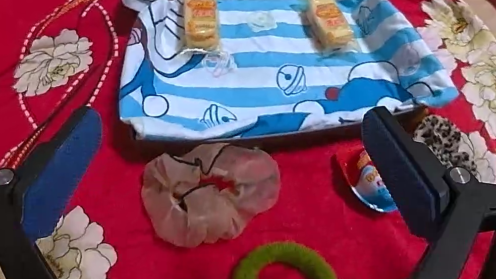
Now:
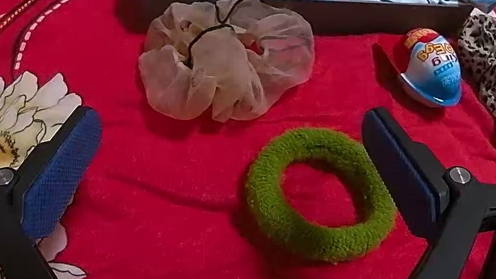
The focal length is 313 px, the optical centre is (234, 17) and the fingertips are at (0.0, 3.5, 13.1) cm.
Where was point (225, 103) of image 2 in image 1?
[213, 235]
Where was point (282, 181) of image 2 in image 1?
out of view
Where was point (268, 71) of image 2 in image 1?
[244, 206]
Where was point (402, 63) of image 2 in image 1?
[354, 179]
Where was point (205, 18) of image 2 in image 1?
[192, 178]
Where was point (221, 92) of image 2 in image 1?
[210, 230]
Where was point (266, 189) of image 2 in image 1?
out of view
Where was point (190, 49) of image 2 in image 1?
[183, 198]
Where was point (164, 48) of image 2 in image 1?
[162, 193]
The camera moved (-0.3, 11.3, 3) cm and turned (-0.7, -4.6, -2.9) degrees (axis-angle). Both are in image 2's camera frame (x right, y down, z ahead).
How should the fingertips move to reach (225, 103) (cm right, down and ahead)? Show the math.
Same point in image 1: (213, 235)
Lens distortion: too large to triangulate
Estimated depth ~ 16.5 cm
Right of the camera = (x - centre x) * depth / focal length = (225 - 234) * 16.5 / 313 = -0.5 cm
Down from the camera = (y - centre y) * depth / focal length = (103 - 17) * 16.5 / 313 = 4.5 cm
From the fingertips = (right, down, depth) - fingertips = (-0.5, 4.5, 16.5) - (0.0, 3.5, 13.1) = (-0.5, 1.0, 3.4) cm
Between the fingers? no
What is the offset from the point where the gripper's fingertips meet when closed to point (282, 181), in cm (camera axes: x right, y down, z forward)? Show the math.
Same point in image 1: out of view, so can't triangulate
Estimated depth ~ 14.9 cm
Right of the camera ~ 2.6 cm
Down from the camera ~ 8.7 cm
From the fingertips = (right, down, depth) - fingertips = (2.6, 8.7, 14.9) - (0.0, 3.5, 13.1) = (2.6, 5.2, 1.8) cm
Between the fingers? no
